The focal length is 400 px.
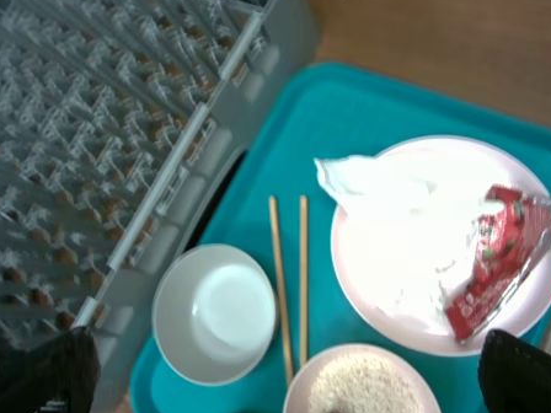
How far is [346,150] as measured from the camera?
15.70 inches

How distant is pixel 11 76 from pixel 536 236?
2.181 feet

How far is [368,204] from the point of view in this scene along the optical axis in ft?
1.21

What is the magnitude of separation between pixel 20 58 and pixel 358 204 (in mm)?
534

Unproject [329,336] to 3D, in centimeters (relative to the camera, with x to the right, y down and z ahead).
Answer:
(4.9, 11.7, 36.1)

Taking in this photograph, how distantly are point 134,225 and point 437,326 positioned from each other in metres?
0.27

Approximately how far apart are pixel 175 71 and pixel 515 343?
1.555ft

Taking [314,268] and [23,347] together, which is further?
[23,347]

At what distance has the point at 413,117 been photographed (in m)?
0.38

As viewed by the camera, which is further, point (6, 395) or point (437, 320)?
point (437, 320)

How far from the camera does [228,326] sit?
393 mm

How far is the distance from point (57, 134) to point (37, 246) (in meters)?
0.14

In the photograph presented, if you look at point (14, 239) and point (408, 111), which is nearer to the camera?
point (408, 111)

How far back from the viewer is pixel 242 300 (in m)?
0.39

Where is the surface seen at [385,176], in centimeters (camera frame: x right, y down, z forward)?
(10.1, -2.8, 36.3)

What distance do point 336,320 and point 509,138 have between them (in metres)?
0.23

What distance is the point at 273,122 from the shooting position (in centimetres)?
42.1

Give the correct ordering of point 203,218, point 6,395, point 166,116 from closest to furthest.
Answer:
1. point 6,395
2. point 203,218
3. point 166,116

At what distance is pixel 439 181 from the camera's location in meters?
0.35

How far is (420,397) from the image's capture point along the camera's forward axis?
1.030 feet

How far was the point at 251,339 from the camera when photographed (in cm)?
38.2

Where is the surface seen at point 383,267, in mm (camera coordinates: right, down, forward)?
(97, 55, 357)

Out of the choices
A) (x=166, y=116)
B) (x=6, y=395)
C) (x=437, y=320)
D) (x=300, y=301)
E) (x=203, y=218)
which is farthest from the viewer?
(x=166, y=116)
